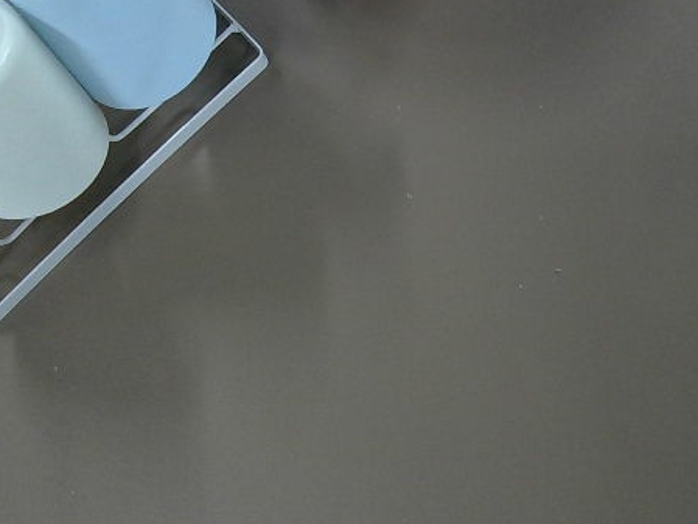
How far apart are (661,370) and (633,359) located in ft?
0.05

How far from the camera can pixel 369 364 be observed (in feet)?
1.29

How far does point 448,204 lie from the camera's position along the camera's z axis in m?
0.40

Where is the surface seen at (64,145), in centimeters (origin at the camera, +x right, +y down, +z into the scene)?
(-12.5, -5.1, 31.6)

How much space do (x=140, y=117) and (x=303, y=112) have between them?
97mm

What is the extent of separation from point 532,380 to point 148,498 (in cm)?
21.6

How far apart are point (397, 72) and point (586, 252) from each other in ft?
0.48

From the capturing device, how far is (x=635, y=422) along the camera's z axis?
373mm

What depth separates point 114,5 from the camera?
0.948 ft

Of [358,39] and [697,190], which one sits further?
[358,39]

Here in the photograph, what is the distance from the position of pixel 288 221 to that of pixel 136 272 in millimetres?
92

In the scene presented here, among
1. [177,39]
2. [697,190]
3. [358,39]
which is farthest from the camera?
[358,39]

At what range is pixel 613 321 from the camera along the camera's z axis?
1.249ft

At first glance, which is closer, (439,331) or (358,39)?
(439,331)

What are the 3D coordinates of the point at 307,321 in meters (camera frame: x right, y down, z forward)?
(-0.023, 0.032, 0.400)

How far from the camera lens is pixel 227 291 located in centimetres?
40.8

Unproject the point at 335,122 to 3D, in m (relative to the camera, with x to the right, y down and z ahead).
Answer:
(-0.008, -0.081, 0.413)

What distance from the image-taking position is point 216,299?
408 millimetres

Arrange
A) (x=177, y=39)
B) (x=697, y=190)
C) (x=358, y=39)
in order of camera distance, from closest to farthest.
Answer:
(x=177, y=39), (x=697, y=190), (x=358, y=39)

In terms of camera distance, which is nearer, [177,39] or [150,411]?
[177,39]

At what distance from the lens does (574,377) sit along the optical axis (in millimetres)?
380

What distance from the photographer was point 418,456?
1.259 ft

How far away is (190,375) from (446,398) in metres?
0.14
